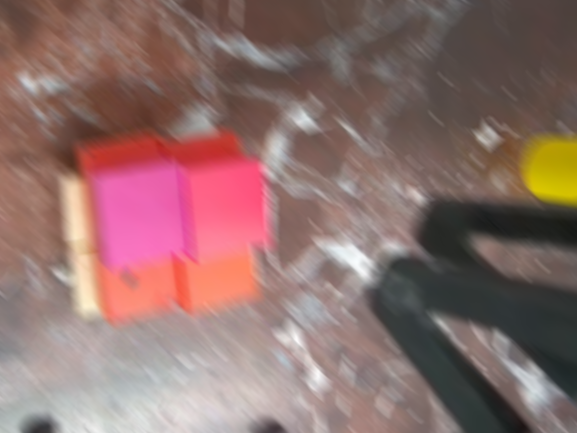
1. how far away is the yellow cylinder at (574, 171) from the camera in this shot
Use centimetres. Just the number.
30.2
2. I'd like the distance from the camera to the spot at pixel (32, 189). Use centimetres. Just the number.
20.4
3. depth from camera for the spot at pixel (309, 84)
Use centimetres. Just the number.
25.7
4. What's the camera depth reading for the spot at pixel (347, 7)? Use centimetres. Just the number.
26.1
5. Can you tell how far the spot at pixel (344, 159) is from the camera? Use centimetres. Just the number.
27.2
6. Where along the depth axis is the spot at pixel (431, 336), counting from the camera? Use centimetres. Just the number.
15.1
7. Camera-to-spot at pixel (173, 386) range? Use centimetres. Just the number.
24.6
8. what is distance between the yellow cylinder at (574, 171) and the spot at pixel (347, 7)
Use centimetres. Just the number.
13.1
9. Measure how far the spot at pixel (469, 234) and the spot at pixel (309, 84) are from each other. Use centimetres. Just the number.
10.2
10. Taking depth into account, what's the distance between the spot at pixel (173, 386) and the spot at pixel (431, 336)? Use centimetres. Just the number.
13.3
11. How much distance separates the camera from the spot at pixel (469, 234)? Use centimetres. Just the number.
18.7
